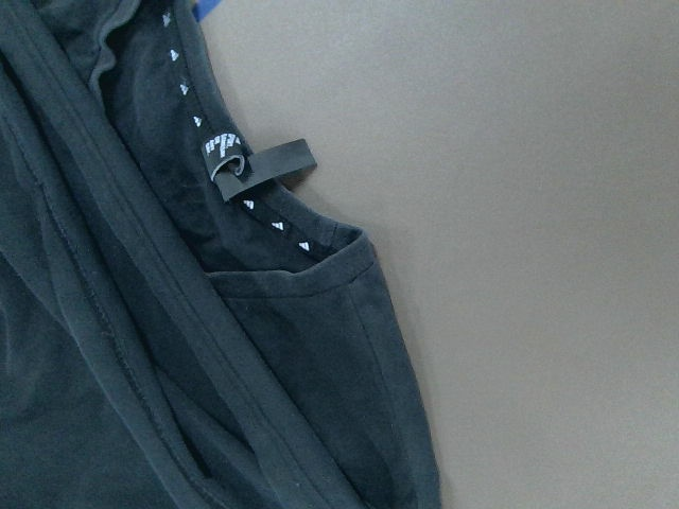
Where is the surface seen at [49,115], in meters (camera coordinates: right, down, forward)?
(-0.176, -0.084, 0.296)

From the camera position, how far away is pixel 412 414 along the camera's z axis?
250mm

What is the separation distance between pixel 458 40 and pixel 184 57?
0.15m

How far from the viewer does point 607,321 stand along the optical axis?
232 millimetres

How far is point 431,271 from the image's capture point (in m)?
0.25

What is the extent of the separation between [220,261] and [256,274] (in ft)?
0.08

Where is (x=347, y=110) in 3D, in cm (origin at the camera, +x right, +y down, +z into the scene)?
(0.3, -7.5, 25.7)

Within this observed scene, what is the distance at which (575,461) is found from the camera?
23.6 centimetres

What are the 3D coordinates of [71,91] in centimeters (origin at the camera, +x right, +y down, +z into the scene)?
(-15.9, -9.5, 28.9)

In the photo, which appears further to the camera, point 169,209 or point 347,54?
point 169,209

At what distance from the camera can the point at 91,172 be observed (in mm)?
291

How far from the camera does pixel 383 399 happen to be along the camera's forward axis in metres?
0.25

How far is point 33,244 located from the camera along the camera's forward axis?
1.003 ft

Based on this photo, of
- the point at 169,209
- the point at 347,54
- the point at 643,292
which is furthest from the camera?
the point at 169,209

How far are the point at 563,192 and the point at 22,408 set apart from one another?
1.123 ft

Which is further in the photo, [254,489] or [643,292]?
[254,489]

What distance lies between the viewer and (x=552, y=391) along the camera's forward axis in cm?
23.8

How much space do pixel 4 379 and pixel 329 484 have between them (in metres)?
0.22

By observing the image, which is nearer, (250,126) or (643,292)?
(643,292)

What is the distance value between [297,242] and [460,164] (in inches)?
3.69

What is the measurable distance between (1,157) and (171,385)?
0.599ft

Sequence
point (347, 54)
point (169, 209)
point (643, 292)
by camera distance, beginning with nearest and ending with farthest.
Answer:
point (643, 292) < point (347, 54) < point (169, 209)

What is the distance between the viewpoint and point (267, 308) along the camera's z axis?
269mm
